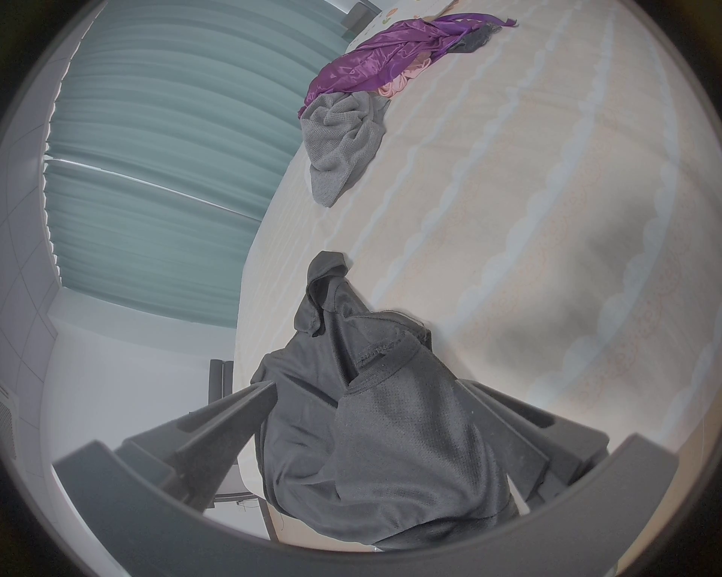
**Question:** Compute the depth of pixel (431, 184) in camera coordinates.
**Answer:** 17.4 cm

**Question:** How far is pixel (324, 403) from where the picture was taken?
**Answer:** 21.0 cm

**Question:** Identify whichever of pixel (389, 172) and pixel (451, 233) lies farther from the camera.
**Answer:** pixel (389, 172)

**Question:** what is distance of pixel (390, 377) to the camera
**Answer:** 12.0 cm

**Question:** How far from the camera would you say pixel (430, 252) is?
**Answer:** 16.3 cm

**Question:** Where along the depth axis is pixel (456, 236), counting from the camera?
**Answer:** 14.6 cm

